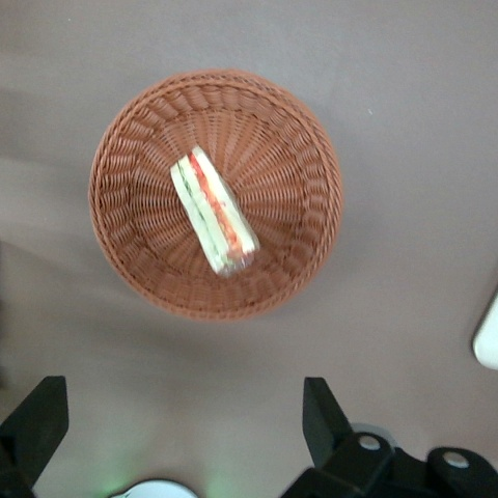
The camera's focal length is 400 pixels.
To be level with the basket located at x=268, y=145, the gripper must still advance 34 centimetres.
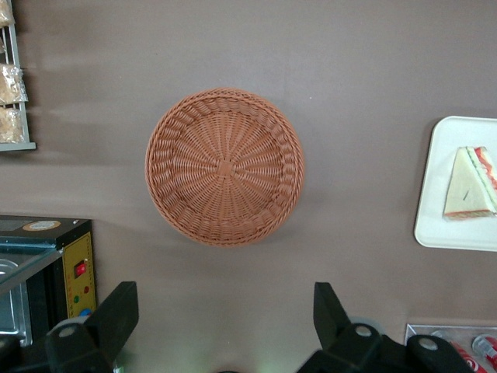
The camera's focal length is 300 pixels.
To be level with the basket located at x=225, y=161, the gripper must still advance 44 centimetres.
